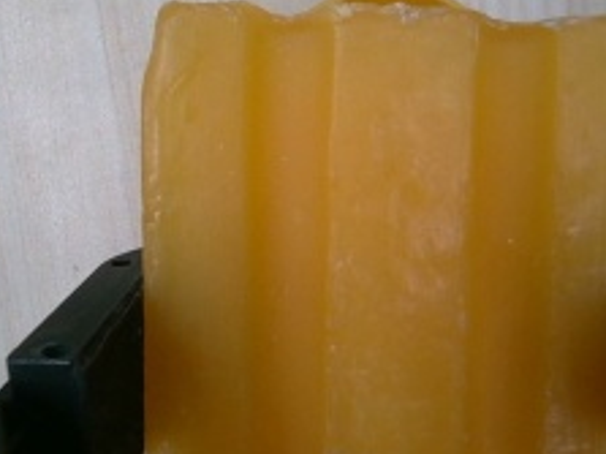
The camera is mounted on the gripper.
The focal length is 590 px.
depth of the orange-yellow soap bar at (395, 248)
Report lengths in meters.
Approximately 0.072 m.
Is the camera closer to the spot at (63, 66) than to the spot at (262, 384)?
No.
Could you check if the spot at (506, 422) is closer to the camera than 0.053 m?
No.
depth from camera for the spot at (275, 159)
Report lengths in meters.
Approximately 0.073 m.
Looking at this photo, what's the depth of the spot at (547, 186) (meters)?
Approximately 0.072 m.
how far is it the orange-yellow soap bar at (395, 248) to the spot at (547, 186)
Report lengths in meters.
Approximately 0.020 m.
